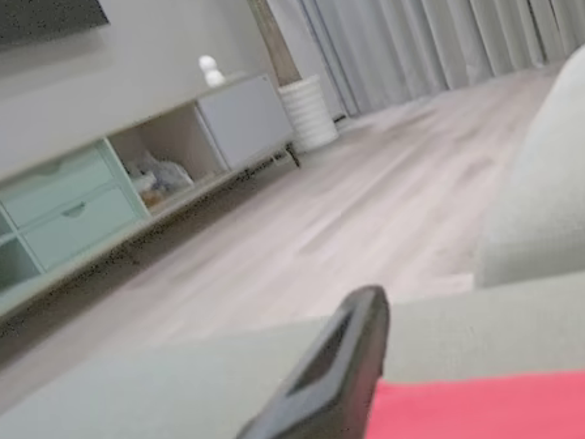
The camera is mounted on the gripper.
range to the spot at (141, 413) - 0.500 m
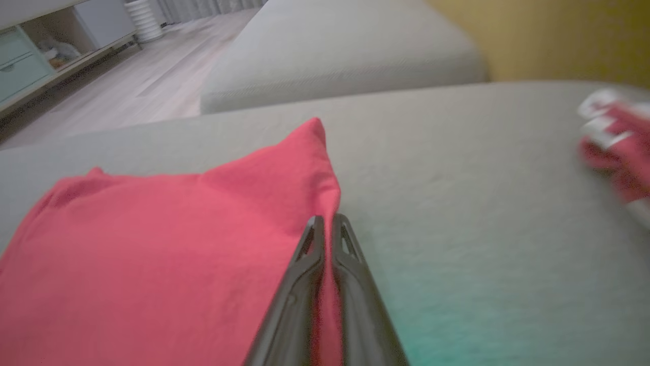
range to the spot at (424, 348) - 0.103 m
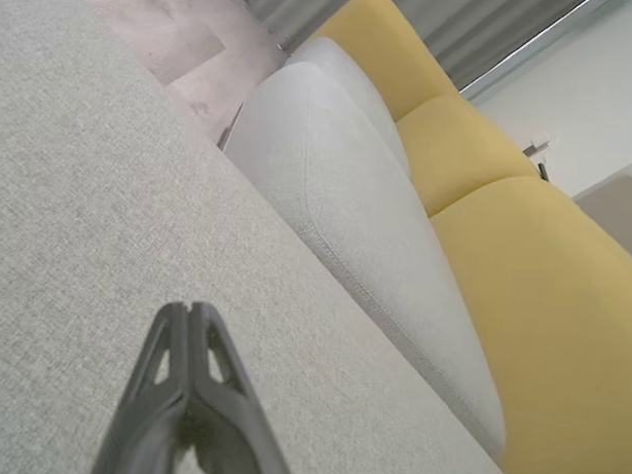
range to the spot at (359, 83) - 2.256 m
